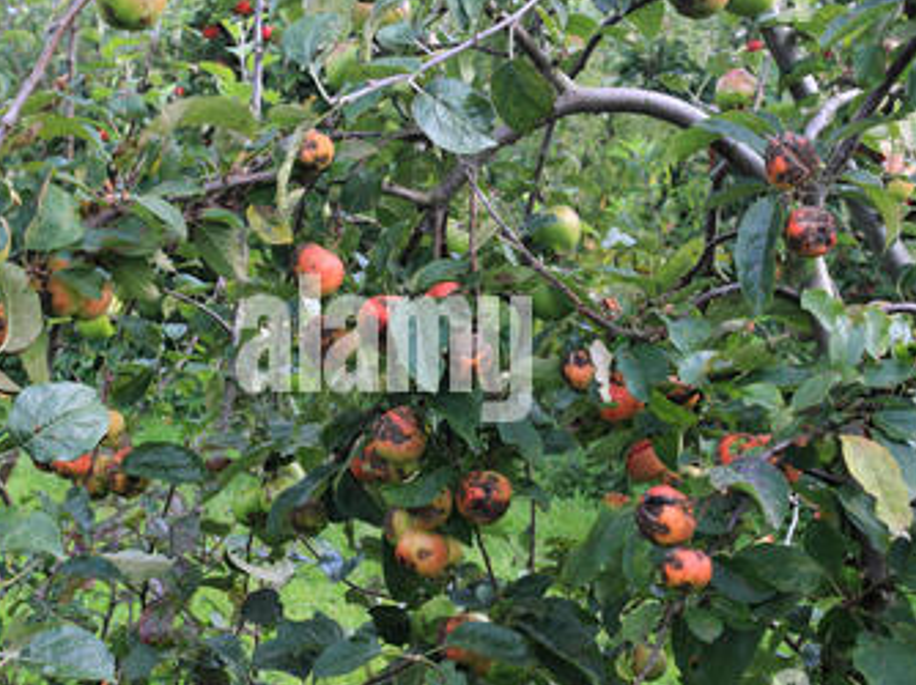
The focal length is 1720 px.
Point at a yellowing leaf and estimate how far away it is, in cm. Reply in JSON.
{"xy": [878, 480], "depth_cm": 115.7}
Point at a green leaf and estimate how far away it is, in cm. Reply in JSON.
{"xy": [758, 253], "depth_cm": 125.1}
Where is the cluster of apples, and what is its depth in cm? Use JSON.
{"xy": [426, 519], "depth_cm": 132.3}
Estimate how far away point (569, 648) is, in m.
1.301
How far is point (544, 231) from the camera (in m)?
1.505
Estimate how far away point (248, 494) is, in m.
1.516
